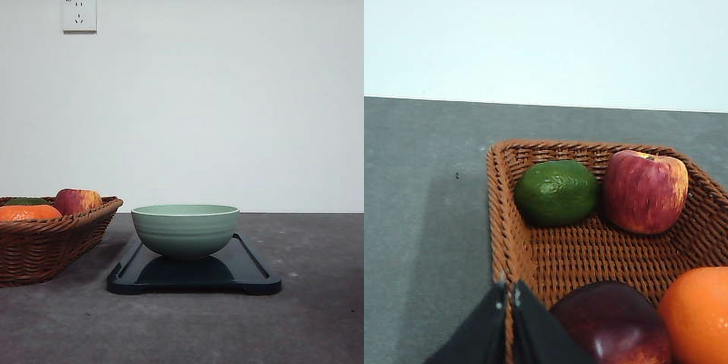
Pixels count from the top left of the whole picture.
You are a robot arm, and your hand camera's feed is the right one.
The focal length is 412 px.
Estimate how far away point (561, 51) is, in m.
0.687
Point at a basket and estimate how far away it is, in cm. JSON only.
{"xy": [593, 249], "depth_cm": 35.1}
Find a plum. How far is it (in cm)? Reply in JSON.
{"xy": [614, 336], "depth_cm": 19.7}
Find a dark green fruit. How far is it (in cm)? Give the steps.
Location: (556, 191)
Edges: (553, 160), (559, 225)
Span in the image = √((559 - 553)² + (225 - 160)²) = 65 px
Physical span ≈ 5.7 cm
Depth = focal length · physical span / span in the image = 412 · 5.7 / 65 = 36.1 cm
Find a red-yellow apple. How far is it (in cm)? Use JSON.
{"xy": [645, 191], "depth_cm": 33.7}
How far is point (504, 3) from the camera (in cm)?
64.4
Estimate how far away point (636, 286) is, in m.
0.315
